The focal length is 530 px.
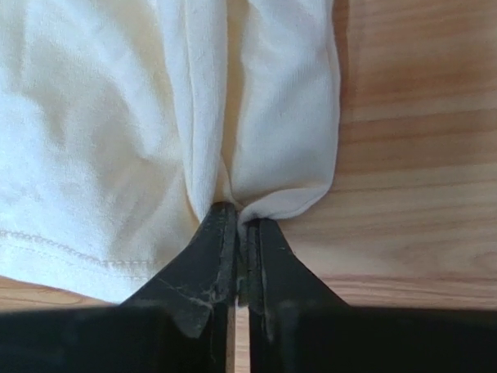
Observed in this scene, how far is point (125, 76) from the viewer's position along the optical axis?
14.1 centimetres

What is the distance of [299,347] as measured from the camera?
0.112ft

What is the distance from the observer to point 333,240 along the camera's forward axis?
0.485ft

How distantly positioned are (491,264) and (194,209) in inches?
3.10

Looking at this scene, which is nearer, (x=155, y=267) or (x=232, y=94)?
(x=232, y=94)

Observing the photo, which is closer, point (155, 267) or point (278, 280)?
point (278, 280)

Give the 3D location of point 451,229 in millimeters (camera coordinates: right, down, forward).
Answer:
(52, 11, 134)

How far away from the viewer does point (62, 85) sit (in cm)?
14.8

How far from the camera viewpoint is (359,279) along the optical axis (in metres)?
0.152

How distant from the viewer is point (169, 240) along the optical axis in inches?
6.22

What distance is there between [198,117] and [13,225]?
9.2 cm

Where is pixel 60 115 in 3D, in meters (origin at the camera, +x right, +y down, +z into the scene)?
(-0.054, -0.021, 0.151)

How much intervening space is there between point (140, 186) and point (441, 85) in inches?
3.41

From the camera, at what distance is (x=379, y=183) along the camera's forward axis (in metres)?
0.135

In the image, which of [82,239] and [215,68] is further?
[82,239]

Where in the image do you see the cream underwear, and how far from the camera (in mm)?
(17, 57), 148 mm

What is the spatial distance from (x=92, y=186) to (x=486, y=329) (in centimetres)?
13.8

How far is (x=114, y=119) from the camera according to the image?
148 millimetres
